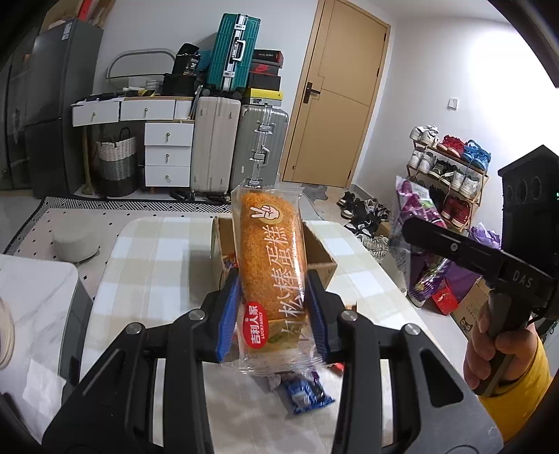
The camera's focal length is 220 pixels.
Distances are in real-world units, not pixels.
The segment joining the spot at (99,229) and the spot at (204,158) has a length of 1.16 meters.
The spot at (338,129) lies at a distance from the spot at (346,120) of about 0.19 meters.
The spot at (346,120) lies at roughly 2.77 meters from the camera.
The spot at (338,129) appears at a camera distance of 2.82 meters.
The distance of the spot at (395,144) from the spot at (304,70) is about 1.66 meters.
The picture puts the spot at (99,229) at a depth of 1.33 meters.
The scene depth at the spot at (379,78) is 2.48 meters.
